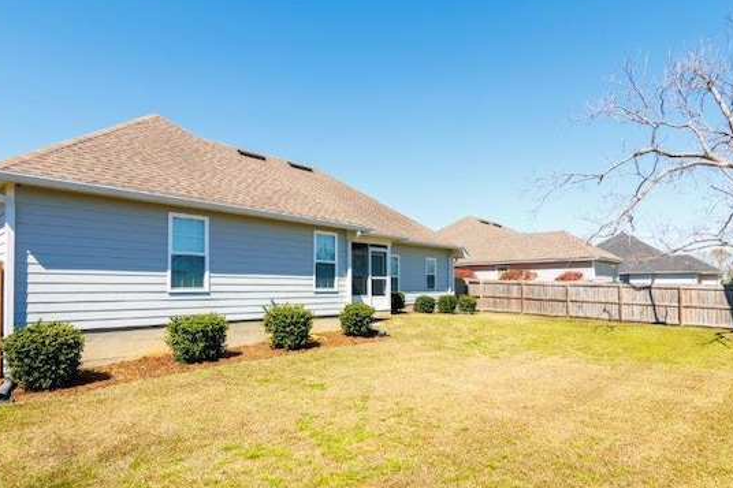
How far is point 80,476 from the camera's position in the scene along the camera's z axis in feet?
11.9

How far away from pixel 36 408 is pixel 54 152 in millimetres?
5228

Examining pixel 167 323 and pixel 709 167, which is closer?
pixel 167 323

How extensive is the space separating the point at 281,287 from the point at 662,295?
14.0m

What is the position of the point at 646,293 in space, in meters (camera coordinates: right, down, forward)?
(10.77, 1.91, 15.51)

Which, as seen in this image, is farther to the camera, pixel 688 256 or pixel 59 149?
pixel 688 256

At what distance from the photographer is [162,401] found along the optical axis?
5.81 m

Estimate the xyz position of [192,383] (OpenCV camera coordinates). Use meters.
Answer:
(-2.82, 2.27, 6.73)

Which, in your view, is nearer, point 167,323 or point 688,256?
point 167,323

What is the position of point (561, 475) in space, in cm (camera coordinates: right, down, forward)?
(173, 205, 356)

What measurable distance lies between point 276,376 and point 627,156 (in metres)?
13.0

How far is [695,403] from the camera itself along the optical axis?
18.6 ft

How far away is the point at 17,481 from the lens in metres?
3.53

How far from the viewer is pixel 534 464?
376 cm

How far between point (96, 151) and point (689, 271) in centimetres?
4013

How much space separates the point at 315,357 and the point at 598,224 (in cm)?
1078

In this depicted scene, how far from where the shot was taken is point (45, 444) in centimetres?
432

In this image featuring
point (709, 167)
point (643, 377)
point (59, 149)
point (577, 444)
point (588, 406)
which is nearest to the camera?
point (577, 444)

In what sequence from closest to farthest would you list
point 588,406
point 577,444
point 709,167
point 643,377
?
point 577,444
point 588,406
point 643,377
point 709,167

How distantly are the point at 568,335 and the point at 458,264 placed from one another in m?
20.3

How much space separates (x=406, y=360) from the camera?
8.59 metres

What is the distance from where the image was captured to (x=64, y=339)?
6.53 metres

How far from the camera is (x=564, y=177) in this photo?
1416 centimetres
